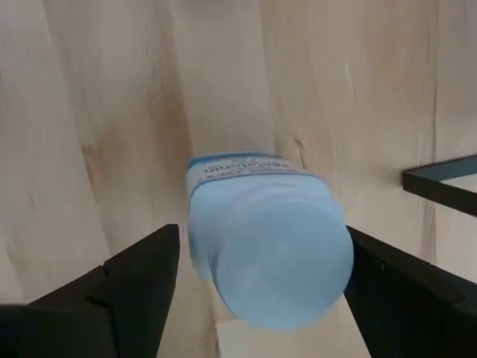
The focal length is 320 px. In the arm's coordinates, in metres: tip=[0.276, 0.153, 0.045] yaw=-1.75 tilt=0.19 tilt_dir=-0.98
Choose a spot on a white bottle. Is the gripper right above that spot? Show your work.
White bottle: at (272, 244)
Where the gripper would land: (259, 235)
Gap right in the picture ≈ -0.002 m
Gap up in the picture ≈ 0.007 m, after correcting for the viewing angle (in raw pixels, the point is below the landing spot)
Picture right, in the arm's axes = (cos(yaw), sin(yaw)) = (cos(-1.75), sin(-1.75)) = (-0.178, -0.984)
Picture up, in the arm's axes = (-sin(yaw), cos(yaw)) = (0.984, -0.178)
Move = gap right · picture right + gap up · picture up = -0.002 · (-0.178, -0.984) + 0.007 · (0.984, -0.178) = (0.007, 0.001) m
Target = tip + move = (0.276, 0.153) + (0.007, 0.001) = (0.283, 0.154) m
Distance to move = √(0.007² + 0.001²) = 0.007 m
Lined up (within 0.02 m)? 0.007 < 0.02, so yes
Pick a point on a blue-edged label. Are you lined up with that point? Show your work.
Blue-edged label: at (210, 168)
Where the gripper would land: (259, 235)
Gap right in the picture ≈ -0.015 m
Gap up in the picture ≈ 0.019 m
Picture right, in the arm's axes = (cos(yaw), sin(yaw)) = (cos(-1.75), sin(-1.75)) = (-0.178, -0.984)
Picture up, in the arm's axes = (-sin(yaw), cos(yaw)) = (0.984, -0.178)
Move = gap right · picture right + gap up · picture up = -0.015 · (-0.178, -0.984) + 0.019 · (0.984, -0.178) = (0.021, 0.011) m
Target = tip + move = (0.276, 0.153) + (0.021, 0.011) = (0.297, 0.164) m
Distance to move = √(0.021² + 0.011²) = 0.024 m
Lined up (within 0.02 m)? 0.024 ≥ 0.02, so no
